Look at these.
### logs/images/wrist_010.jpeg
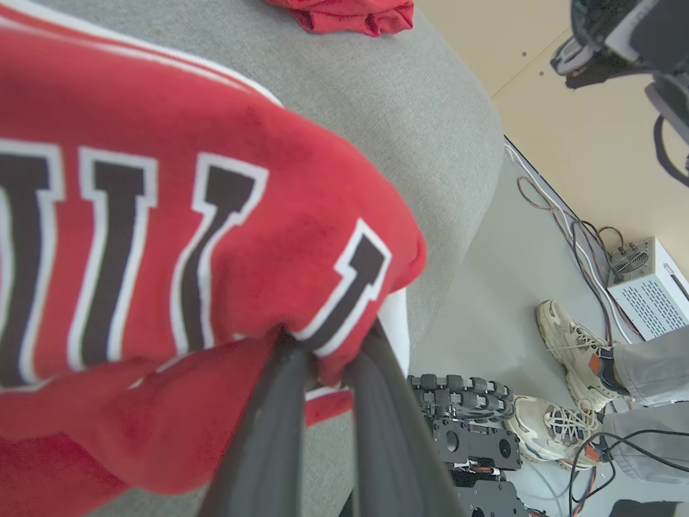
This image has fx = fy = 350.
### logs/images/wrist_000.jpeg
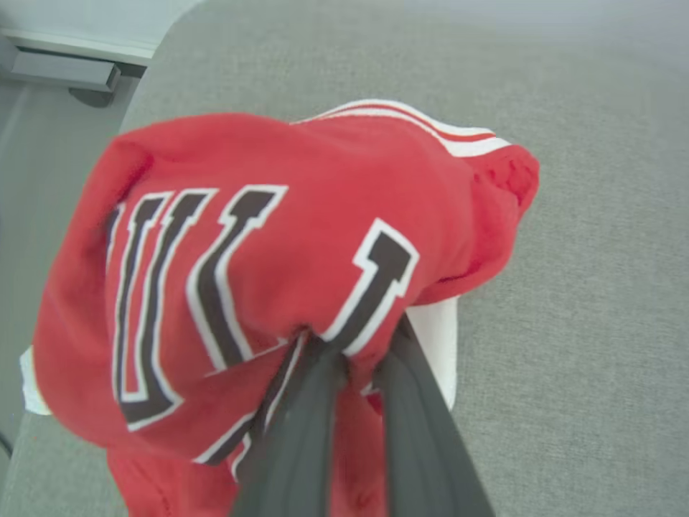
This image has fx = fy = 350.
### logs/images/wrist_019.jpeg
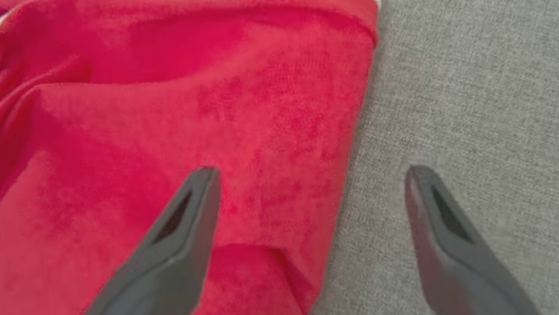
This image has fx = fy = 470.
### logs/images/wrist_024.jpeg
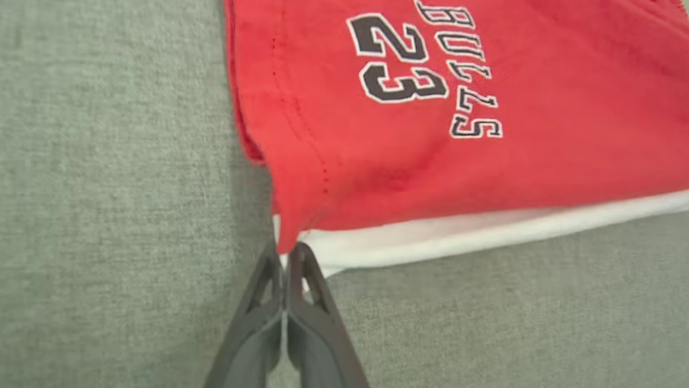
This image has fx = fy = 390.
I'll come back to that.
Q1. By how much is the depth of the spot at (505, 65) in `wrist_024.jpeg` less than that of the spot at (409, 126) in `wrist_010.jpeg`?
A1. 14.3 centimeters

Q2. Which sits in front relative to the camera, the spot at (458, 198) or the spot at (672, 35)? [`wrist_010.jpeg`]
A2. The spot at (672, 35)

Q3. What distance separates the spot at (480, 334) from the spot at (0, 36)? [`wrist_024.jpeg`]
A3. About 15.7 centimeters

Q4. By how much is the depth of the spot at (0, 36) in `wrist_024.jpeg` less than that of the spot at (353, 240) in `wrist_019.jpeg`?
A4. 6.9 centimeters

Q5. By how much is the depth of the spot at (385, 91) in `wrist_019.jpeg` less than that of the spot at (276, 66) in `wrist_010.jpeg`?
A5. 8.8 centimeters

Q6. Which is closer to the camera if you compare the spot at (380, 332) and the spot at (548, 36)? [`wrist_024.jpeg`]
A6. The spot at (380, 332)

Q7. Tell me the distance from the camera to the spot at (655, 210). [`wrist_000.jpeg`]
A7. About 20.5 centimeters

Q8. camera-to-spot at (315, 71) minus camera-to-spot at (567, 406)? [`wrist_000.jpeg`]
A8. About 5.5 centimeters

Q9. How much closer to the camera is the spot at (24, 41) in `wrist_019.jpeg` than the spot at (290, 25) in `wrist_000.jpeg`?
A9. 8.7 centimeters

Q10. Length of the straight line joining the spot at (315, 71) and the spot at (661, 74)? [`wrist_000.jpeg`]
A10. About 26.2 centimeters

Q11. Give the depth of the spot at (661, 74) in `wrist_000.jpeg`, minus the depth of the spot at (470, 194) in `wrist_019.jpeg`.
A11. 10.4 centimeters

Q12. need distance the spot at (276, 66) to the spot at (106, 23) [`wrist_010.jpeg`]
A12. About 10.7 centimeters

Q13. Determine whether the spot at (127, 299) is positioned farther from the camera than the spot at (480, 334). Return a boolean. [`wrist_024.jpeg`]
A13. False

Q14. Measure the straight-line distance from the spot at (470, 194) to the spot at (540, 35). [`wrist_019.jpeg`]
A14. About 6.0 centimeters

